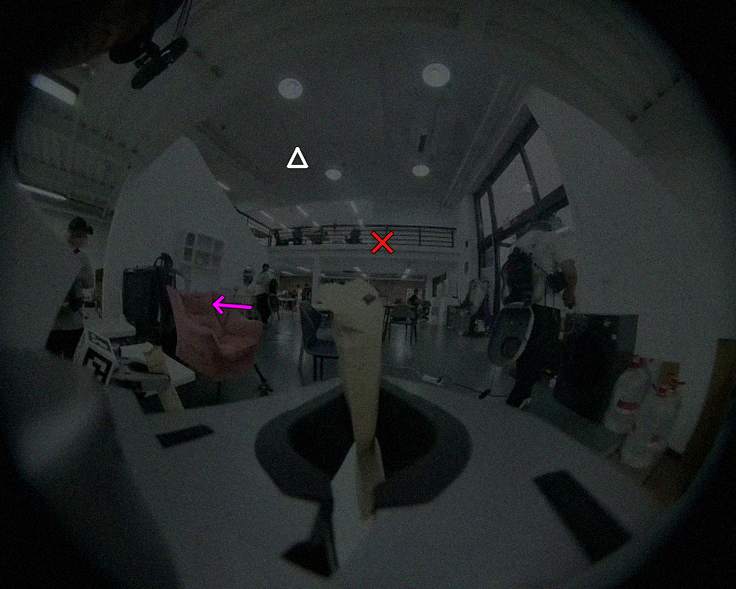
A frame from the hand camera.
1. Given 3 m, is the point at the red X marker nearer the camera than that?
no
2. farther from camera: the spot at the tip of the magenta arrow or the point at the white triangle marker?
point at the white triangle marker
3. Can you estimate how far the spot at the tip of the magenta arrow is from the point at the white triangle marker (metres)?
5.95
